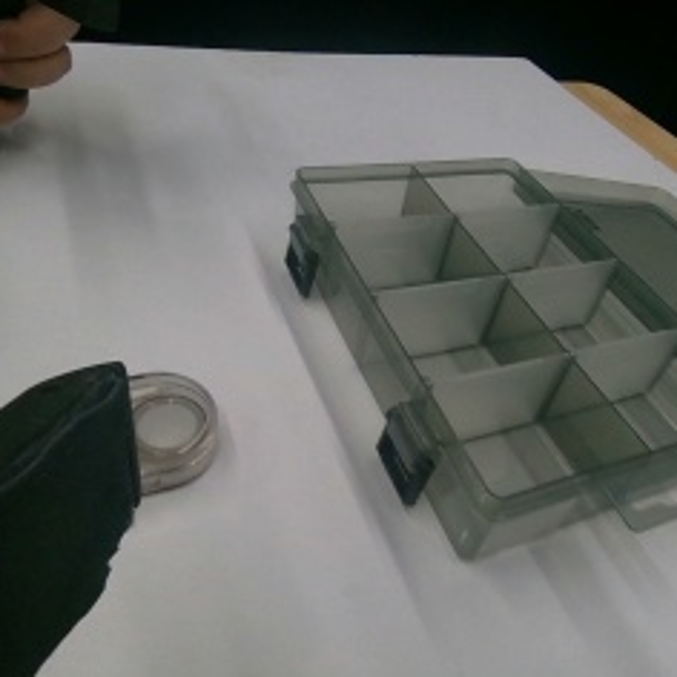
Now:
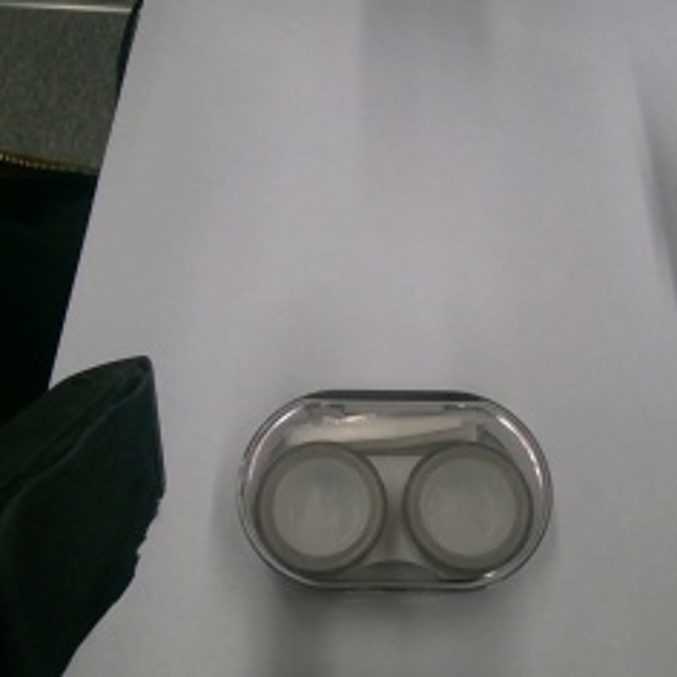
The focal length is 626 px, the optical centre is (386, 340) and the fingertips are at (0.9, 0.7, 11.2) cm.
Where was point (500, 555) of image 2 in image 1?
[188, 443]
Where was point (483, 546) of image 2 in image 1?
[176, 441]
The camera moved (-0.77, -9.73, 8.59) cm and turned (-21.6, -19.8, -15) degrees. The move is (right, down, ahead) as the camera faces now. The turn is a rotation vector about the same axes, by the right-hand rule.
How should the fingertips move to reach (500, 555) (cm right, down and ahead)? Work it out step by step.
Same point in image 1: (188, 443)
Lens distortion: small
Corrected for the turn = (188, 443) rotated by (21.6, 19.8, 15) degrees = (421, 180)
Parallax in y = 180 − 555 = -375 px
Pixels from centre = 180 − 340 = -160 px
Depth = (focal length × move down − pixels from centre × move ahead) / parallax = (626 × (-9.73) − (-160) × 8.59) / (-375) = (-6090.98 − (-1374.4)) / (-375) = -4716.58 / (-375) = 12.6 cm
Right of the camera = (x − centre x) × depth / focal length = (500 − 386) × 12.6 / 626 = 2.3 cm
Down from the camera = (y − centre y) × depth / focal length = (555 − 340) × 12.6 / 626 = 4.3 cm
Offset = (right, down, depth) − fingertips = (2.3, 4.3, 12.6) − (0.9, 0.7, 11.2) = (1.4, 3.6, 1.4) cm
Would the fingertips close on that exact spot? no
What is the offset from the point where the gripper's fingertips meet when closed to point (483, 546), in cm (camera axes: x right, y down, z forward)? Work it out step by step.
Same point in image 1: (176, 441)
Lens distortion: small
Corrected for the turn = (176, 441) rotated by (21.6, 19.8, 15) degrees = (411, 175)
Parallax in y = 175 − 546 = -371 px
Pixels from centre = 175 − 340 = -165 px
Depth = (focal length × move down − pixels from centre × move ahead) / parallax = (626 × (-9.73) − (-165) × 8.59) / (-371) = (-6090.98 − (-1417.35)) / (-371) = -4673.63 / (-371) = 12.6 cm
Right of the camera = (x − centre x) × depth / focal length = (483 − 386) × 12.6 / 626 = 2.0 cm
Down from the camera = (y − centre y) × depth / focal length = (546 − 340) × 12.6 / 626 = 4.1 cm
Offset = (right, down, depth) − fingertips = (2.0, 4.1, 12.6) − (0.9, 0.7, 11.2) = (1.1, 3.4, 1.4) cm
Would the fingertips close on that exact spot? no
